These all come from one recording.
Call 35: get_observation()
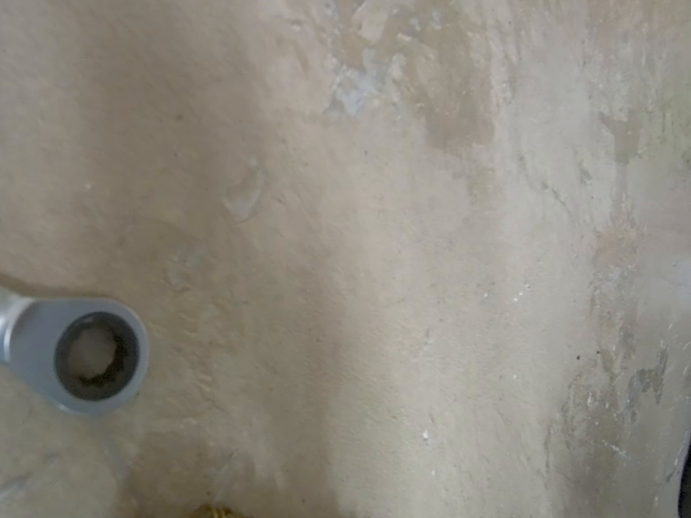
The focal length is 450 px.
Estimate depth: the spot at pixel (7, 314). Somewhere near 55 mm.
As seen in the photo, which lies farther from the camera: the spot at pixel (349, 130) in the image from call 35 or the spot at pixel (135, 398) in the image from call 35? The spot at pixel (349, 130) in the image from call 35 is deeper.
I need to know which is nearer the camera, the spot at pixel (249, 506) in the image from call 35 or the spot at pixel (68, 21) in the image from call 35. The spot at pixel (68, 21) in the image from call 35 is nearer the lens.
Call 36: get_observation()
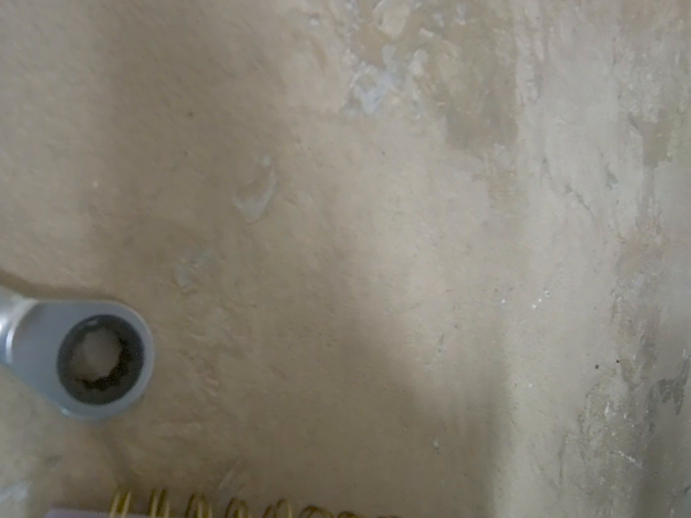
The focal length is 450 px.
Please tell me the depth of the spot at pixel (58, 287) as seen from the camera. The depth is 58 mm.
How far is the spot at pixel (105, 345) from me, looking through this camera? 64 mm.
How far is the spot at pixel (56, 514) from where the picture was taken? Close to 58 mm.
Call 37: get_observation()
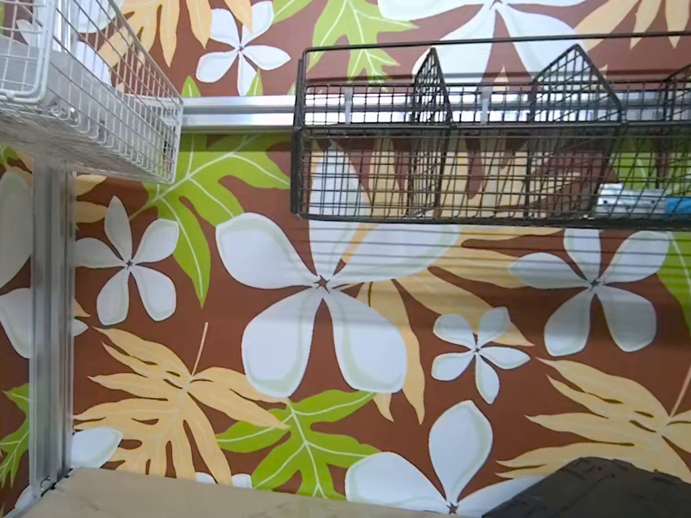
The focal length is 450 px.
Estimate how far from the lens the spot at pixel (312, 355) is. Its depth is about 520 mm.
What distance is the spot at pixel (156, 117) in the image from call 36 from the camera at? Somewhere near 64 mm.
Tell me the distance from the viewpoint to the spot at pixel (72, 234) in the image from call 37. It's 481 mm away.
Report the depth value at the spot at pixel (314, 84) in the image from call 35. It's 99 mm away.
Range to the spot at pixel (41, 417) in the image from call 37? Roughly 427 mm.
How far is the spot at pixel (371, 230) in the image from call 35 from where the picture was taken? 112 mm.
